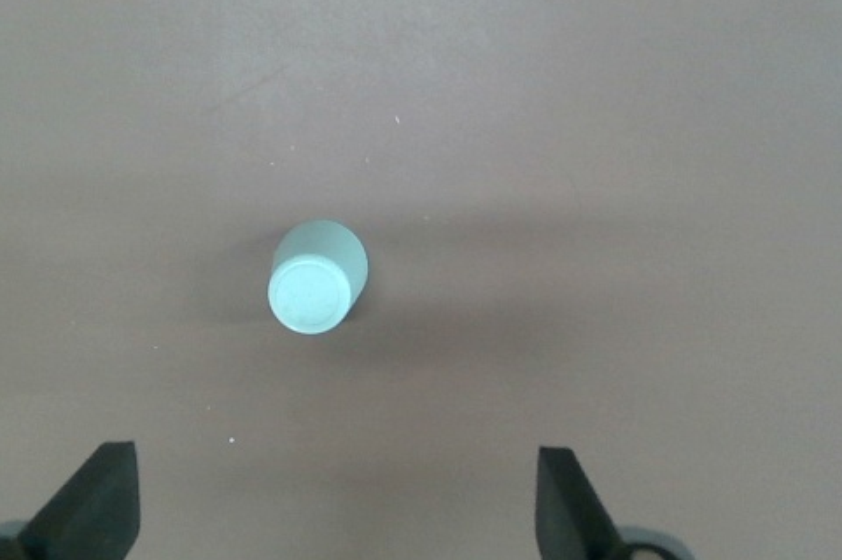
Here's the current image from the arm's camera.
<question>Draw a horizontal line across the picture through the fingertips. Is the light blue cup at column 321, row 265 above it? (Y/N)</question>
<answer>Y</answer>
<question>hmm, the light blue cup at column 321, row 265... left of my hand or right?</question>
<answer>left</answer>
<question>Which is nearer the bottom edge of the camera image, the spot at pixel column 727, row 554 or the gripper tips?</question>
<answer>the spot at pixel column 727, row 554</answer>
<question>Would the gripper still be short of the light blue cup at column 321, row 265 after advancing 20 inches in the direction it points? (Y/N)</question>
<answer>N</answer>
